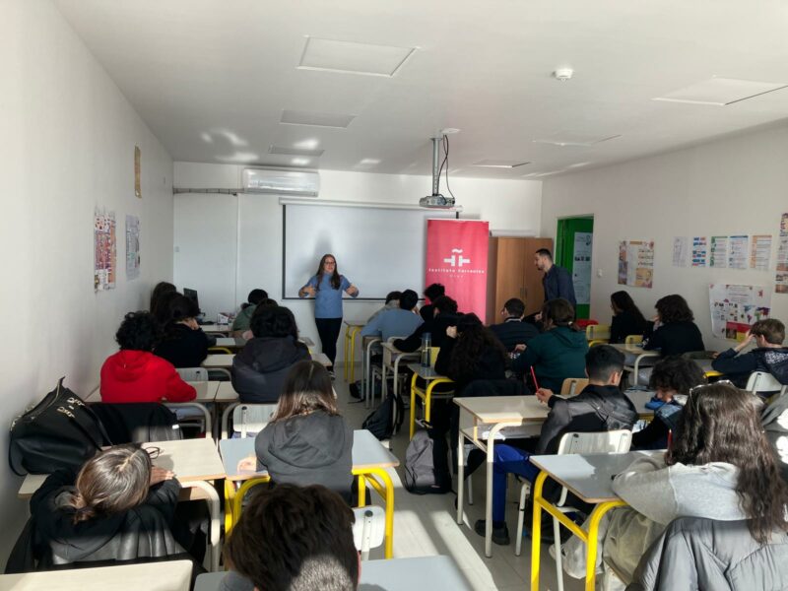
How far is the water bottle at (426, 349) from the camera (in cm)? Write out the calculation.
Endpoints: (426, 332), (425, 367)
True size ≈ 28.0 cm
Size in pixels = sqrt((426 - 425)^2 + (367 - 332)^2) = 35 px
Focal length ≈ 580 px
Depth = focal length * true size / size in pixels = 580 * 28.0 / 35 = 464.0 cm
